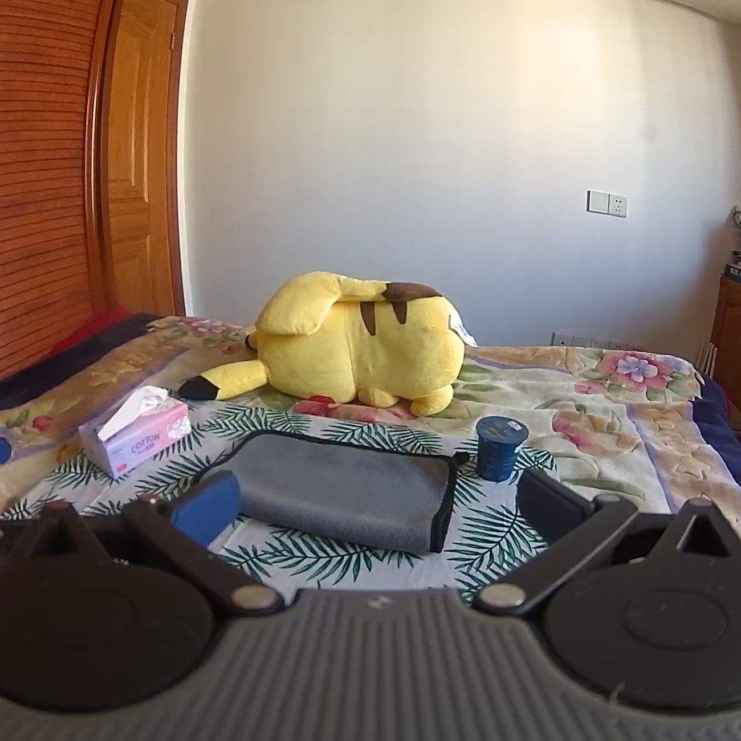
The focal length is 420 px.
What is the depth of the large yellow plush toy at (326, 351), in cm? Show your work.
Actual size: about 21.8 cm
Endpoints: (323, 395), (332, 273)
Apparent size = sqrt((332 - 323)^2 + (395 - 273)^2) = 122 px
Distance from the camera = focal length * actual size / apparent size = 420 * 21.8 / 122 = 75.0 cm
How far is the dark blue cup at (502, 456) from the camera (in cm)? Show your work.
Actual size: about 8.2 cm
Endpoints: (502, 416), (502, 480)
Apparent size = 480 - 416 = 64 px
Distance from the camera = focal length * actual size / apparent size = 420 * 8.2 / 64 = 53.8 cm
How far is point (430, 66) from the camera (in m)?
1.32
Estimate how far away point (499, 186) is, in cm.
145.5
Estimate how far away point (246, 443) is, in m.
0.56
